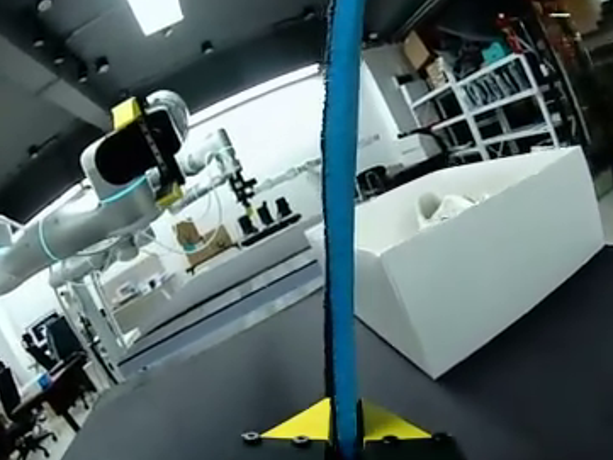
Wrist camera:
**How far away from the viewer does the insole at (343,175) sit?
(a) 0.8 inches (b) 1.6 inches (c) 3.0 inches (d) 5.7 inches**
(c)

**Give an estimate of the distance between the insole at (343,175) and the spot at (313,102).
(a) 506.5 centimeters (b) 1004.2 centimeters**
(a)

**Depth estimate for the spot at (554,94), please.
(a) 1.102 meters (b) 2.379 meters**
(b)

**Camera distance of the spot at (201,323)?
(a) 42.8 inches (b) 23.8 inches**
(a)

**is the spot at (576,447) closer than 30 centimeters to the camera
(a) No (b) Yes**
(b)

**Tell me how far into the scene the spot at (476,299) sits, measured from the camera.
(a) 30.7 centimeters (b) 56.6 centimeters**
(a)

